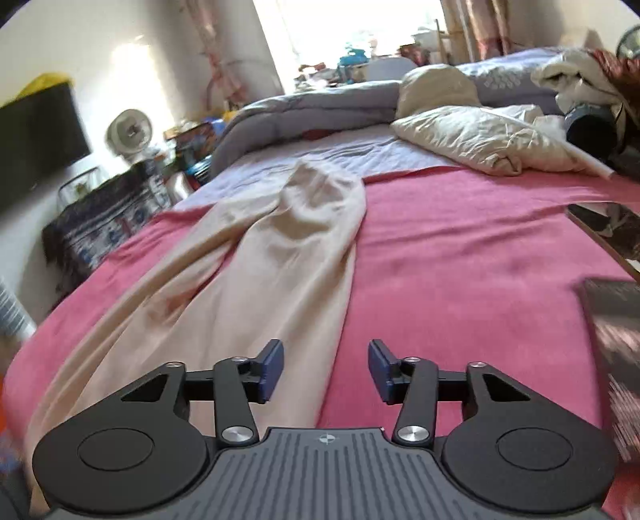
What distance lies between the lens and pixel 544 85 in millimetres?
489

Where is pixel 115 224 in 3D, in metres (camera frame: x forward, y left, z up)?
(1.214, 1.062, 0.258)

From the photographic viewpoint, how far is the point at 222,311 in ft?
0.817

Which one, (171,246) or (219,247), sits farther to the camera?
(171,246)

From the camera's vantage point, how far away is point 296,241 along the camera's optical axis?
0.335m

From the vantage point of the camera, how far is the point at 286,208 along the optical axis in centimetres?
37.3

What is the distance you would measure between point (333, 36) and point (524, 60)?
7.477 ft

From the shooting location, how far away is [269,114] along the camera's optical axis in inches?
37.60

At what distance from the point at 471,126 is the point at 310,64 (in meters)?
2.745

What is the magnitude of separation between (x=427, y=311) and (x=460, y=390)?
136 mm

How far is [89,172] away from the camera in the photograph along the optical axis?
1236mm

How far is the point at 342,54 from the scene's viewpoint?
2370mm

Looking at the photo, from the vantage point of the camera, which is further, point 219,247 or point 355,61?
point 355,61

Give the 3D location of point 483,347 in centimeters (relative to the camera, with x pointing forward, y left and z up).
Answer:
(17.4, -10.2, -4.7)

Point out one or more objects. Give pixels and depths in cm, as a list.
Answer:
- pink bedspread (460, 272): 24.4 cm

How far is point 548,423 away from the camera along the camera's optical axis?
0.163 feet

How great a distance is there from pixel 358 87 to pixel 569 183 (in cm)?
79.6

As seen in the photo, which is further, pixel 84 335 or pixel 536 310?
pixel 84 335
